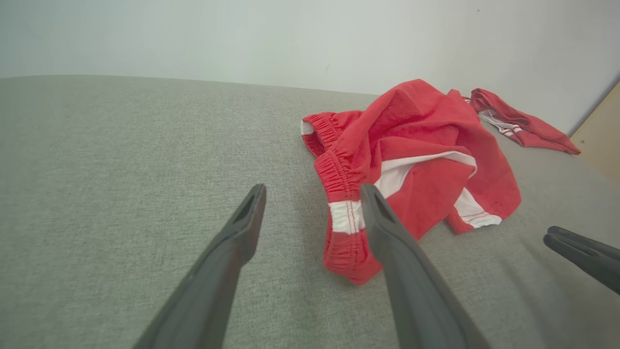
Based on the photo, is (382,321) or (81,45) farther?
(81,45)

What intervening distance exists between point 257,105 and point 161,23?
341 mm

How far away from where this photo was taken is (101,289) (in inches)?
5.08

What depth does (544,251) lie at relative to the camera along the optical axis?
0.726ft

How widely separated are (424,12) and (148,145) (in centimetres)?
67.8

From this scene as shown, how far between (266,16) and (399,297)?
1.925 ft

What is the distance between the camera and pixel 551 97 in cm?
86.1

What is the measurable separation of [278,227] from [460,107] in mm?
226

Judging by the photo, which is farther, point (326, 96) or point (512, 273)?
point (326, 96)

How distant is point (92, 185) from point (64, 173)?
31 millimetres

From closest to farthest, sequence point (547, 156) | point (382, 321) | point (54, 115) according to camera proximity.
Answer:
point (382, 321) < point (54, 115) < point (547, 156)

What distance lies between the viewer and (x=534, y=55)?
0.724m

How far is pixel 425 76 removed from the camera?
26.50 inches

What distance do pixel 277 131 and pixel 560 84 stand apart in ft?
3.860

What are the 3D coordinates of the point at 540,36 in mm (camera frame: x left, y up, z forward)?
(-715, 463, 683)

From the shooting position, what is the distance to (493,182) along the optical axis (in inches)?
9.61

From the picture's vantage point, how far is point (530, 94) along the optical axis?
0.823 meters

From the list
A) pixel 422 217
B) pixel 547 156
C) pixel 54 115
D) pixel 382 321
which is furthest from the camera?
pixel 547 156

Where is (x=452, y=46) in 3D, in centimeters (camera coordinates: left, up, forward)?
(-39.3, 38.5, 63.6)

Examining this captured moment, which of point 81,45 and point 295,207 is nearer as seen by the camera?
point 295,207

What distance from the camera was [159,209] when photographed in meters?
0.169

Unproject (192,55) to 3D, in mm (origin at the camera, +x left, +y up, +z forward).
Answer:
(258, 279, 497)

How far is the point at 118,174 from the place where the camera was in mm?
184
